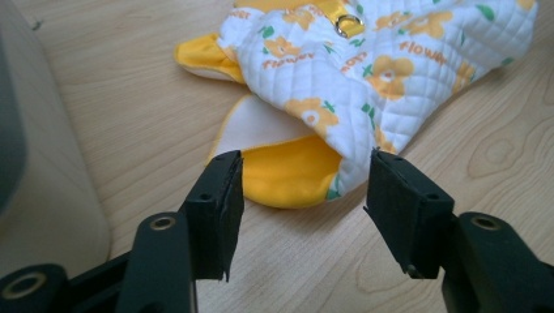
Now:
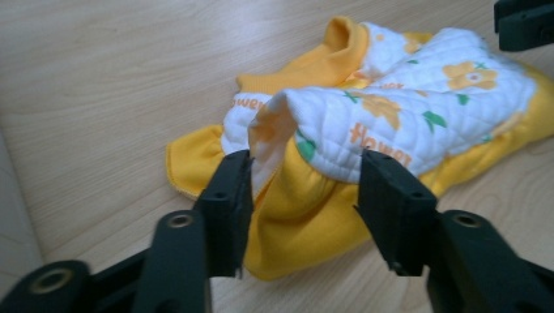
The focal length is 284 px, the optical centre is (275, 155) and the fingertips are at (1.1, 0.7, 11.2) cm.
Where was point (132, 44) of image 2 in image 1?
[164, 28]
